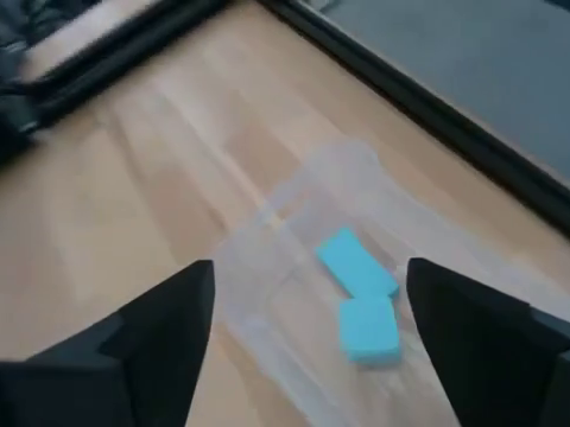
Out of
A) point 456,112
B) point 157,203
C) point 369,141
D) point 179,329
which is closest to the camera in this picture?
point 179,329

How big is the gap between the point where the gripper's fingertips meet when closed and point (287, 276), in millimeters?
187

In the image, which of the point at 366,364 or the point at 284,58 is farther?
the point at 284,58

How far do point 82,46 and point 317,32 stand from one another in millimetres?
308

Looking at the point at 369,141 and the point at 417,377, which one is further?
the point at 369,141

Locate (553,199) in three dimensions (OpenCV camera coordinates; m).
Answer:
(0.182, -0.009, 0.257)

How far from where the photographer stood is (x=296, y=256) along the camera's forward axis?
0.30 meters

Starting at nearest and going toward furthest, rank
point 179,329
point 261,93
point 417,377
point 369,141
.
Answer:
point 179,329 → point 417,377 → point 369,141 → point 261,93

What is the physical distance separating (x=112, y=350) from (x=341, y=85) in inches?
13.76

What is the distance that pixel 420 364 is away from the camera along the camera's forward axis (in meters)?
0.24

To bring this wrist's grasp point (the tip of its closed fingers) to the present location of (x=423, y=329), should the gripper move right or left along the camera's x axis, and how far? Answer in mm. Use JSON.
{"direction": "right", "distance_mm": 26}

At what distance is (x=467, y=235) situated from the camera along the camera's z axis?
10.72 inches

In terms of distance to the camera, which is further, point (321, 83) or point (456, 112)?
point (321, 83)

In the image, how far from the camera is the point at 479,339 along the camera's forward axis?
7.5 centimetres

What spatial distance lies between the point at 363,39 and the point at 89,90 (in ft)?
1.06

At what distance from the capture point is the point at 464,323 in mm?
80

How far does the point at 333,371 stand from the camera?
0.26m

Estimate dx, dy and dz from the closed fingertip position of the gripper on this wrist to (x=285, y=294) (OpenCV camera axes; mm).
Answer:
(-9, 44, 177)

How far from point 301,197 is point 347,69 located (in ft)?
0.48

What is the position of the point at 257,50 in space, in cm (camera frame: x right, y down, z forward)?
(-3.1, -18.2, 42.1)

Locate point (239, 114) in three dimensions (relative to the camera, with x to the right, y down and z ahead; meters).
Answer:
(-0.046, -0.100, 0.383)

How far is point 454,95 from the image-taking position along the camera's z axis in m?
0.33

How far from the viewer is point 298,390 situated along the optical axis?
0.837 feet

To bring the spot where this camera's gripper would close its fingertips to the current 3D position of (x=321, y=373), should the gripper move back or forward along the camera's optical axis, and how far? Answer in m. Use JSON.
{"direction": "forward", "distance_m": 0.147}

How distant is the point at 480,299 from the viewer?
0.08m

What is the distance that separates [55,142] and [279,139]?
0.28 meters

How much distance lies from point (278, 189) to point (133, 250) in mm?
142
